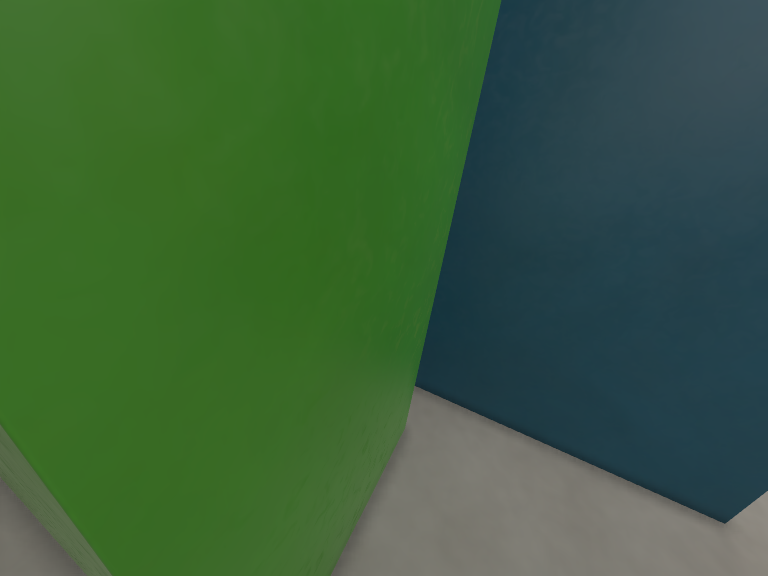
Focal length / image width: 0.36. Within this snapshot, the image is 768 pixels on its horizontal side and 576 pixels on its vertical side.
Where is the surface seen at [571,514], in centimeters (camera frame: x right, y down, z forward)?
(46.8, 56.5, 75.1)

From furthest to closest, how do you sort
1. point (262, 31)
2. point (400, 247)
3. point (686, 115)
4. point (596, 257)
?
point (596, 257) > point (686, 115) > point (400, 247) > point (262, 31)

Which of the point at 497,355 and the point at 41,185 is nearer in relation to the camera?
the point at 41,185

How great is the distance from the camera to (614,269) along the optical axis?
0.667 m

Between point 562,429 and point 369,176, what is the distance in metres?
0.960

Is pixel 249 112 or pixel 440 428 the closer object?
pixel 249 112

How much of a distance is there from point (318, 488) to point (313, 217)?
1.143 feet

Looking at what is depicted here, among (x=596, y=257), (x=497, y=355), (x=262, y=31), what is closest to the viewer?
(x=262, y=31)

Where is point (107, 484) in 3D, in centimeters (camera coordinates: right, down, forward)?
(-12.1, 8.6, 13.2)

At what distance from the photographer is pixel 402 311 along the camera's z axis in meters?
0.481

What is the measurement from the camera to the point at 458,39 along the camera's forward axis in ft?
1.124

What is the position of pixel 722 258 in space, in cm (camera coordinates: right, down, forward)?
(65.4, -5.7, 58.2)

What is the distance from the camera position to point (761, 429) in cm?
66.0

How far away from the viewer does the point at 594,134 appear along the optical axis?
0.595 metres

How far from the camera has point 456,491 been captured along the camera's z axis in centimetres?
76.8

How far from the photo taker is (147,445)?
0.143m

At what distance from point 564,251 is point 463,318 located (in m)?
0.313

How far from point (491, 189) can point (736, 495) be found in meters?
0.955

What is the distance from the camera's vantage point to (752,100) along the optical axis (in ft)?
1.615

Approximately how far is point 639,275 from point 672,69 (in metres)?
0.377

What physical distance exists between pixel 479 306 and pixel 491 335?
0.310 ft

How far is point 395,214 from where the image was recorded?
332 millimetres

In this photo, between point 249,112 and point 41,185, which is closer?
point 41,185
